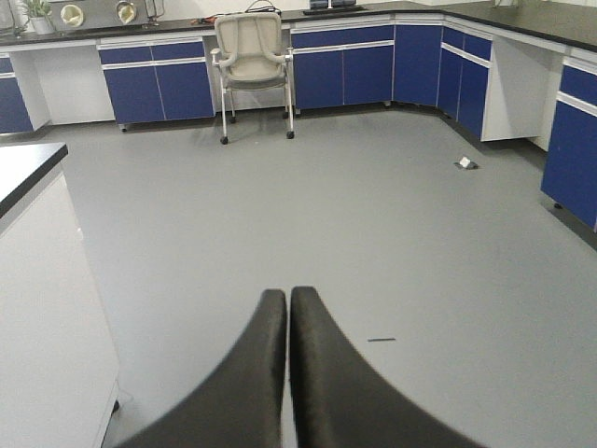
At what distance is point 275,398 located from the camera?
7.1 centimetres

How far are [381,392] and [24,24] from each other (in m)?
4.460

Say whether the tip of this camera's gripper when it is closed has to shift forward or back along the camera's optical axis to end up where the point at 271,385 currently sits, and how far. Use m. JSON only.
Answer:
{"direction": "back", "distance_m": 0.047}

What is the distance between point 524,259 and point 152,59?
9.290 feet

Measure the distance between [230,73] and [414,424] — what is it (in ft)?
10.664

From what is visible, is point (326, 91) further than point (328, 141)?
Yes

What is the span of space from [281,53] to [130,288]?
1.957 metres

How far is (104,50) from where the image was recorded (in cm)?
337.7

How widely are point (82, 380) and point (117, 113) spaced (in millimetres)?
2854

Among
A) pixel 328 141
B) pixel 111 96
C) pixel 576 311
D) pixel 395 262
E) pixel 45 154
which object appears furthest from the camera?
pixel 111 96

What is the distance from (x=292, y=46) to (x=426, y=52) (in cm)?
98.1

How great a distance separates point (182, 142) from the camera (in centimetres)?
343.9

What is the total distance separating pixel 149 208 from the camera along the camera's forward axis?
8.089 feet

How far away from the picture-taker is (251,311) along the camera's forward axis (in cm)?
164.5

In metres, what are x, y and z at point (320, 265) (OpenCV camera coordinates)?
(0.138, 0.256, 1.865)

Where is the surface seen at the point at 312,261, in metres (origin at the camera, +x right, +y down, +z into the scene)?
(0.109, 0.244, 1.890)

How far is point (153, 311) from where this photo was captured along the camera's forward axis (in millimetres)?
1689

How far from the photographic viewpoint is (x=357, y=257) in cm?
189.2

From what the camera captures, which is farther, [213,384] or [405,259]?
[405,259]

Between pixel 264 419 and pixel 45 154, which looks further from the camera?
pixel 45 154

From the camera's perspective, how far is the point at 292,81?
3.627 meters

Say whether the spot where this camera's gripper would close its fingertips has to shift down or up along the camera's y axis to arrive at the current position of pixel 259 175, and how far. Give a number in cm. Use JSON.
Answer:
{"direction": "up", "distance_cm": 19.7}

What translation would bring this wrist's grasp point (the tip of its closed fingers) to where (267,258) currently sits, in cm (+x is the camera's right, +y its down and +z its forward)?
(-8.2, 20.6, 182.6)

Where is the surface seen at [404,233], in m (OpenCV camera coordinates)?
(0.521, 0.138, 2.028)

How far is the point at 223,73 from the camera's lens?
10.400 ft

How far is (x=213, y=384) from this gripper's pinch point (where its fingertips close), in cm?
4.7

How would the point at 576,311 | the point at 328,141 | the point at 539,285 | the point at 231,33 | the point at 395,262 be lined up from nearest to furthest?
the point at 576,311 → the point at 539,285 → the point at 395,262 → the point at 231,33 → the point at 328,141
